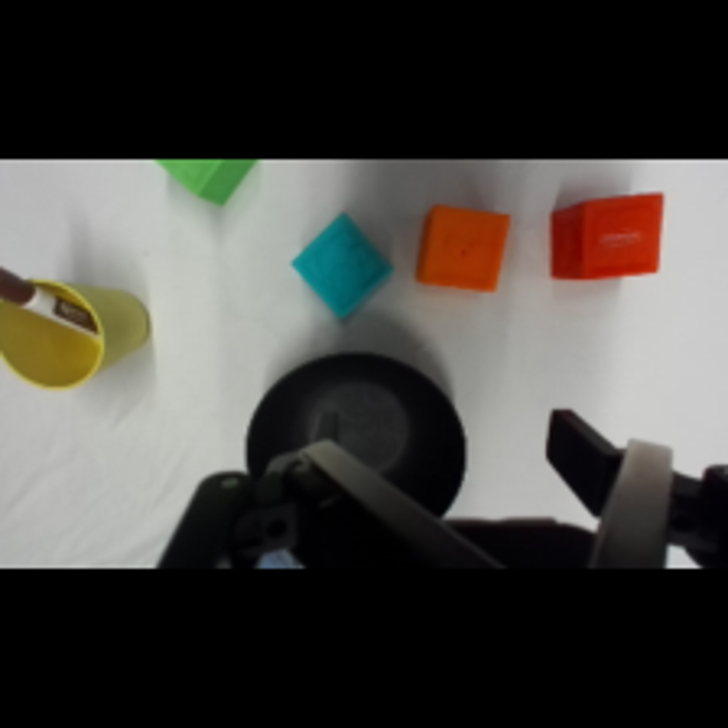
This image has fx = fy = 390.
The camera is 34.6 cm above the table.
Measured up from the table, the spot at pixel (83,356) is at 2.9 cm.
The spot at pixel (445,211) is 4.9 cm above the table.
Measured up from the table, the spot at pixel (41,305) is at 8.2 cm.
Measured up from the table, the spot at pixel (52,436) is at 0.0 cm.
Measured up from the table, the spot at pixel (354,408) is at 0.0 cm.
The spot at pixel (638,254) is 5.0 cm above the table.
